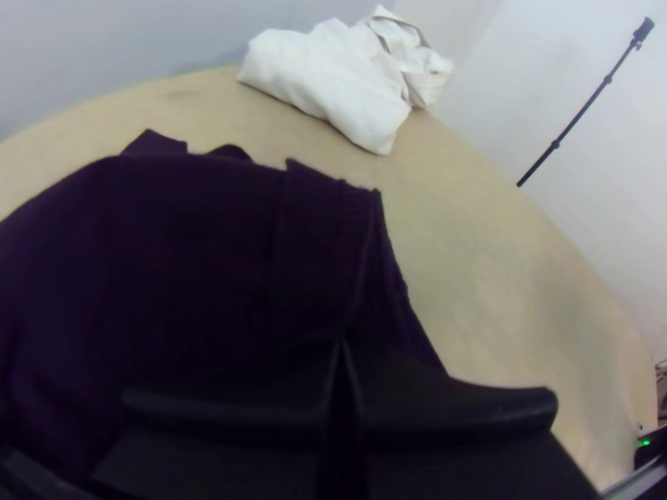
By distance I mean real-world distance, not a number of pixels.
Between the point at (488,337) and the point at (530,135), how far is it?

1531 mm.

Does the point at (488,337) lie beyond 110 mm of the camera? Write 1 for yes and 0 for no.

1

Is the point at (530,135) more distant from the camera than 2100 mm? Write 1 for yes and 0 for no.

0

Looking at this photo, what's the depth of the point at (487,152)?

1472 mm.

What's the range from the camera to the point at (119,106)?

202 mm.

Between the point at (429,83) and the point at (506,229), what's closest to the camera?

The point at (506,229).

